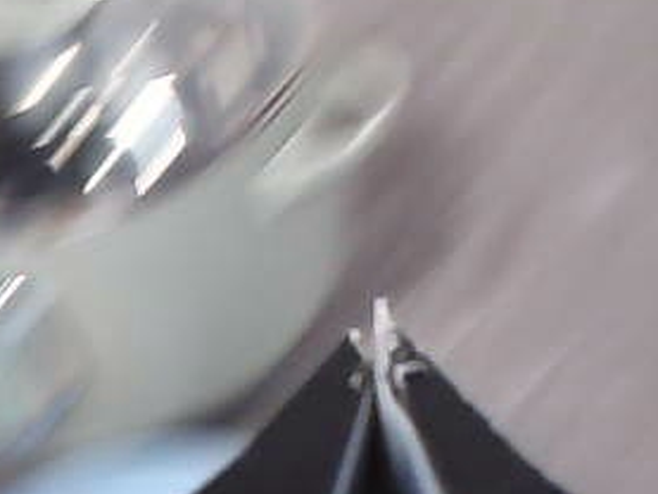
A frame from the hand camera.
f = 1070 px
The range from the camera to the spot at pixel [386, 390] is 11.4 centimetres.
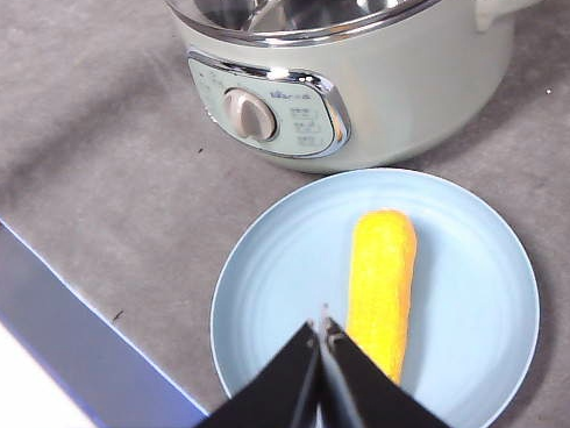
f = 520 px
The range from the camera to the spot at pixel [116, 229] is 43.9 centimetres.
